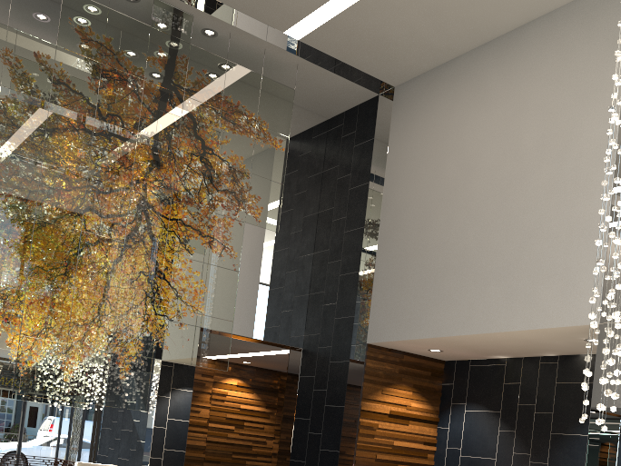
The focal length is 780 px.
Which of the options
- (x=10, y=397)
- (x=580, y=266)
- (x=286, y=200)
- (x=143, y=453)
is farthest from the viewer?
(x=286, y=200)

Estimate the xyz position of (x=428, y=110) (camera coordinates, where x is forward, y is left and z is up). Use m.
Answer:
(9.53, -1.35, 1.35)

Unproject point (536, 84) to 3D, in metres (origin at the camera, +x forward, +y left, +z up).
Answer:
(8.21, -2.21, 1.40)

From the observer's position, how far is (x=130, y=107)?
339 inches

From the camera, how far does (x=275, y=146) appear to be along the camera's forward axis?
9.58 m

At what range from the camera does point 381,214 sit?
974cm

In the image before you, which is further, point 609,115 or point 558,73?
point 558,73

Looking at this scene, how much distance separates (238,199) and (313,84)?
2058mm

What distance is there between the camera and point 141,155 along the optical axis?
28.1 ft

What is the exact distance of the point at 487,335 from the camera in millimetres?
7899

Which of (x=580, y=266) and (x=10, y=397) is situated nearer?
(x=580, y=266)

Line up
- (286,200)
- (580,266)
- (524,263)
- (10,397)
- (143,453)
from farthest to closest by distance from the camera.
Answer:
(286,200), (143,453), (10,397), (524,263), (580,266)

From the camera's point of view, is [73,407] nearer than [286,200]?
Yes

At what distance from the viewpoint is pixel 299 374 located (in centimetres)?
1034

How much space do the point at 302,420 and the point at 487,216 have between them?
144 inches

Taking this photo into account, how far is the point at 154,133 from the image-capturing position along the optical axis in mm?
8717

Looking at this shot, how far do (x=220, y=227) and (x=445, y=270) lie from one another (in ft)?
8.27

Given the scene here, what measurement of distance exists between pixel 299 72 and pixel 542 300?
4.39 m

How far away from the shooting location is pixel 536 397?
8.63 metres

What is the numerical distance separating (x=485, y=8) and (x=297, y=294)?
4072 mm

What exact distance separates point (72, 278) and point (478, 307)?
408cm

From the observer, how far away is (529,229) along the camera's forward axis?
25.3 ft

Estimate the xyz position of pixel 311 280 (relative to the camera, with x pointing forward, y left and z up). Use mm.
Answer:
(10654, -18, -627)
